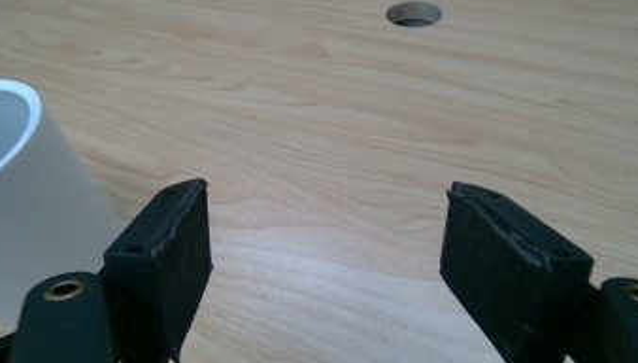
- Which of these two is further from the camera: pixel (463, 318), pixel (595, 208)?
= pixel (595, 208)
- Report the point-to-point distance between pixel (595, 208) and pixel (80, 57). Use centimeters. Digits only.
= 43.4
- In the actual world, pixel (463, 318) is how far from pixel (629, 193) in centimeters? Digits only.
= 12.6
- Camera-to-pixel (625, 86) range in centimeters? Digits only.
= 29.9
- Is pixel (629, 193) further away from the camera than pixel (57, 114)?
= no
